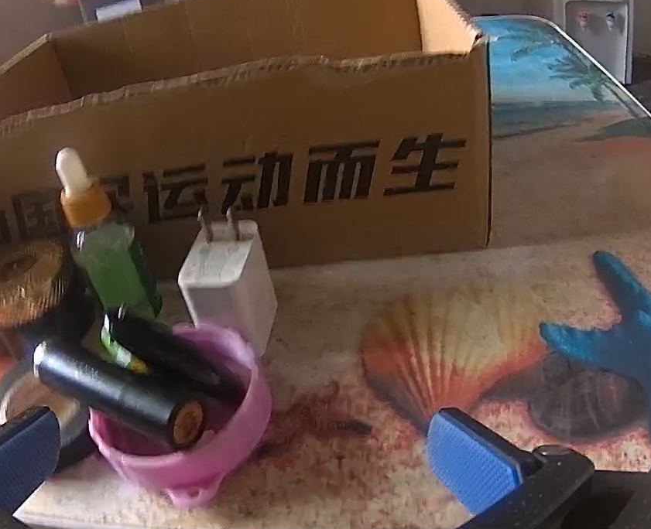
distance from the surface at column 82, row 421 to the surface at column 596, row 184 - 33.8cm
excess range of the surface at column 614, row 184 relative to the surface at column 135, row 114 - 10.0cm
distance from the surface at column 614, row 184 to the surface at column 135, row 114 - 30.3cm
depth of the surface at column 573, row 514 - 8.2cm
true distance the surface at column 573, row 514 to the surface at column 80, row 1 - 128.5cm
more distant: the surface at column 270, row 24 or the surface at column 82, row 421 - The surface at column 270, row 24
the surface at column 596, row 184 or the surface at column 80, row 1 farther away - The surface at column 80, row 1
